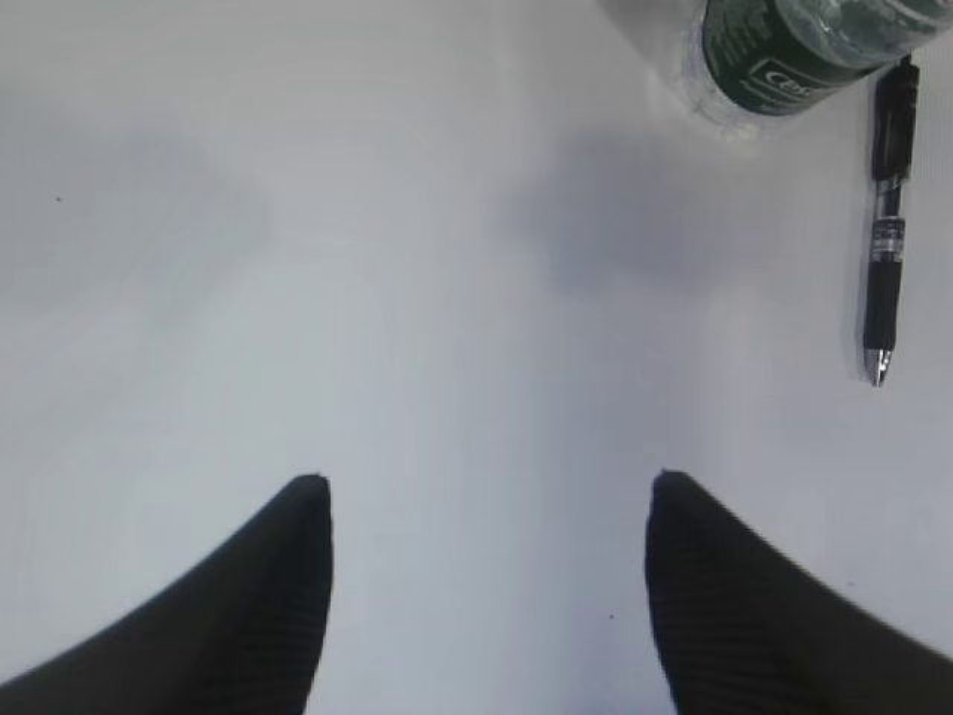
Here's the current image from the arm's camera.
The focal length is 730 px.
forward reach from the jaw tips to the bottle seen at x=789, y=61 (centimetres) ... 17
wrist cam up-down from the gripper axis to the bottle seen at x=789, y=61 (centimetres; count up as positive) ... +7
the bottle seen at x=789, y=61 sideways correction (centimetres; use signs: + is right) ... +10
